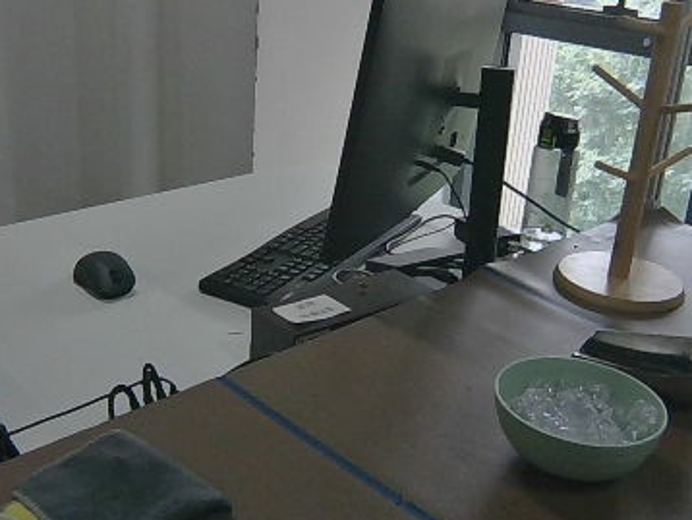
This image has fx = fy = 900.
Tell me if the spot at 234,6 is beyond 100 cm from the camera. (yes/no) Yes
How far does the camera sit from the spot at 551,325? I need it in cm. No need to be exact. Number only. 99
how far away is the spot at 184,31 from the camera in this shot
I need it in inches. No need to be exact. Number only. 99
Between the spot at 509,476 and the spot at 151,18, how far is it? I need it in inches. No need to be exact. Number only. 84
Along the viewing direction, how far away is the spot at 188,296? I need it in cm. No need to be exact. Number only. 122
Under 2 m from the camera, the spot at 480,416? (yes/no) Yes
